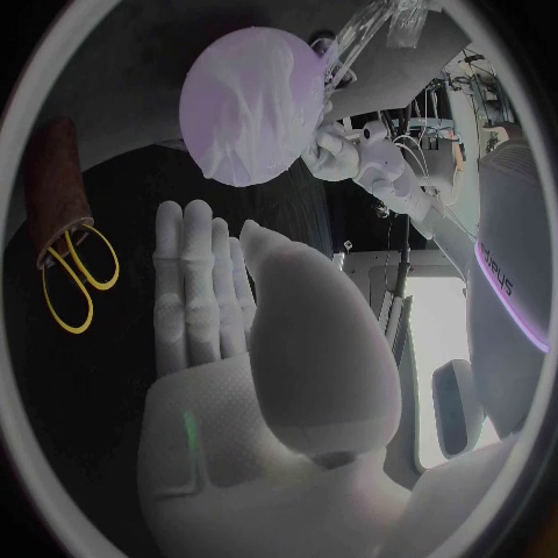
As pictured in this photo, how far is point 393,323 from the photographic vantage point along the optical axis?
0.54 metres

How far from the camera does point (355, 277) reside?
223.4 centimetres

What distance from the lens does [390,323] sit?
54.4 cm

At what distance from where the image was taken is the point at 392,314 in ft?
1.82
